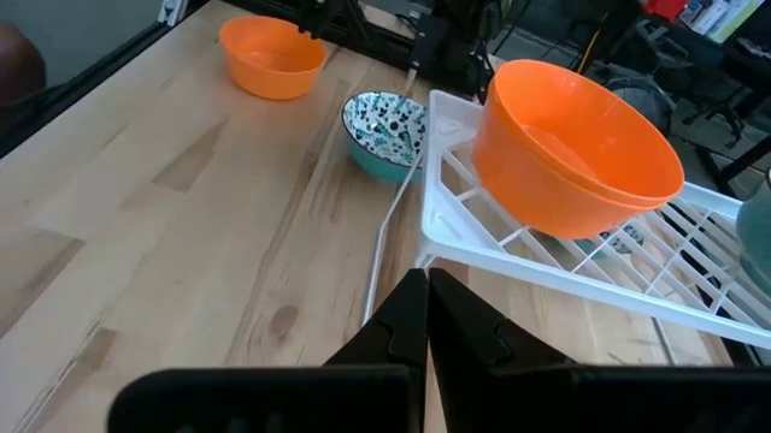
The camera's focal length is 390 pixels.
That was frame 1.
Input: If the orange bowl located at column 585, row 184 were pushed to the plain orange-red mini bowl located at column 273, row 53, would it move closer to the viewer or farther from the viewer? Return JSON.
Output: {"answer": "farther"}
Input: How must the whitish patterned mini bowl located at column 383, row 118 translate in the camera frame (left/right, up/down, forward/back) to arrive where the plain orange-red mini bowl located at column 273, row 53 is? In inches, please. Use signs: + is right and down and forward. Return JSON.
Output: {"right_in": -5.7, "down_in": -3.9, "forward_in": 2.0}
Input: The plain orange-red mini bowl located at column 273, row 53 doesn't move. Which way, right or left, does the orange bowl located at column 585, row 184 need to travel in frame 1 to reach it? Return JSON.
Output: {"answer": "left"}
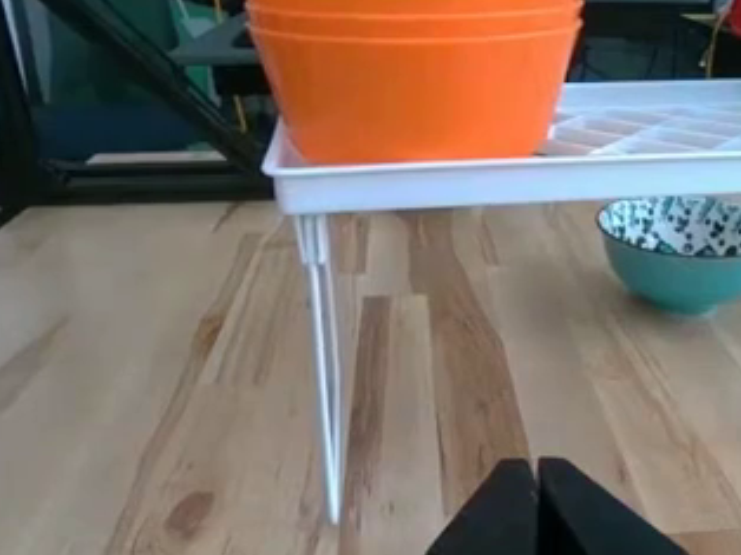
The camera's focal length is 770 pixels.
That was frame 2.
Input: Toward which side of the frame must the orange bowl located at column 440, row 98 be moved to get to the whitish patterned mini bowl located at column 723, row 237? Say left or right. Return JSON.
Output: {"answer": "right"}
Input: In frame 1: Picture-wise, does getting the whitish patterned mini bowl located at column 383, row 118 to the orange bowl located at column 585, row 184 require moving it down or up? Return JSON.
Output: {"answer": "down"}
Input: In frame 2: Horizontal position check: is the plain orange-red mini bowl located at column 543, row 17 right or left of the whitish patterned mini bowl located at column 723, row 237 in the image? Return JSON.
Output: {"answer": "left"}
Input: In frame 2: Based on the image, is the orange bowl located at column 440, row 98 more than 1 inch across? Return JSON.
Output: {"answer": true}
